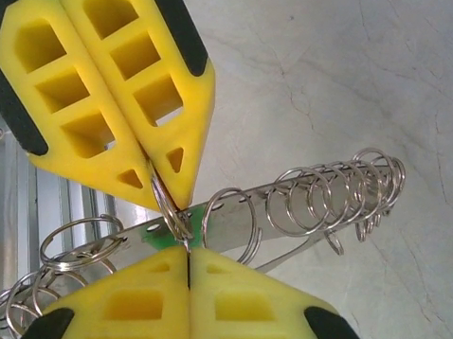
(1) What's the along-axis gap between the gripper tips and the green key at (160, 234)? Roughly is fine. Don't use digits.
Solution: fifteen millimetres
(2) Give me the side offset to the green key at (160, 234), measured from the fingertips. Roughly is fine. Don't use digits.
Solution: eight millimetres to the left
